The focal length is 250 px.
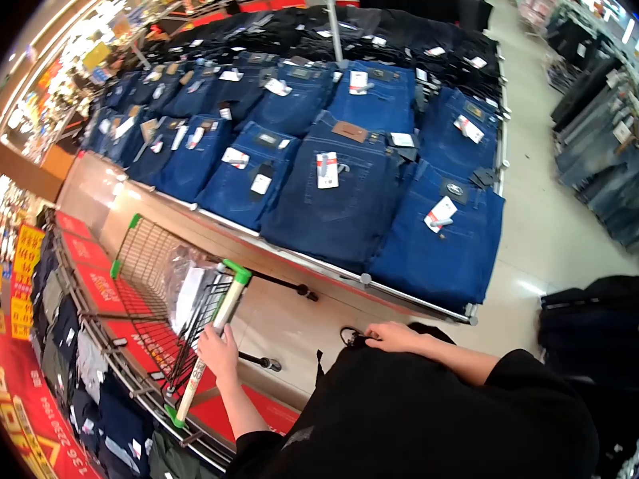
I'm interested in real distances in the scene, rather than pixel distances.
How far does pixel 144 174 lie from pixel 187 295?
562 millimetres

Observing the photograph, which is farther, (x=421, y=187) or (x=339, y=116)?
(x=339, y=116)

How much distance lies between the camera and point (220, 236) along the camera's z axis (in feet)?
5.35

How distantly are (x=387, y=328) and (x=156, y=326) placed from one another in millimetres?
927

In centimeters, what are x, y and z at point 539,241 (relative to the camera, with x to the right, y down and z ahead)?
(155.6, -0.2, 122.5)

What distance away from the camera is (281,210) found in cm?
63.0

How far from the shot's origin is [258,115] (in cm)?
76.1

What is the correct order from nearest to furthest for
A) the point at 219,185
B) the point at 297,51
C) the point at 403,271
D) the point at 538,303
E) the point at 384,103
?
the point at 403,271 → the point at 384,103 → the point at 219,185 → the point at 297,51 → the point at 538,303

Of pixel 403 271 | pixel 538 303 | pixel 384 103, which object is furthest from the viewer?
pixel 538 303

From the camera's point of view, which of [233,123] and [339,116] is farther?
[233,123]

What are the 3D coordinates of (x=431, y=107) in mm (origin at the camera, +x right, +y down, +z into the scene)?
(362, -446, 669)

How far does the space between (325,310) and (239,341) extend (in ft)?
1.82

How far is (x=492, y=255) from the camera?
50.4 cm

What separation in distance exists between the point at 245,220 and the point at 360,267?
0.36 metres

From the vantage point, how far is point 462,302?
0.51m

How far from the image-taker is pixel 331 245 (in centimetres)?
59.6

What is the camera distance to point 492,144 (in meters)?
0.61

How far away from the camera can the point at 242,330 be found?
4.351 ft

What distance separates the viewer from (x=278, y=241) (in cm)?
62.8

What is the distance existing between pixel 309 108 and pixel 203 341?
741 millimetres

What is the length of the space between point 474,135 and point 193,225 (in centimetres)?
166.3

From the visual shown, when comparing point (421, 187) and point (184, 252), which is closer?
point (421, 187)

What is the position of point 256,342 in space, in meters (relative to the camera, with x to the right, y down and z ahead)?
(-0.373, 0.590, 1.303)
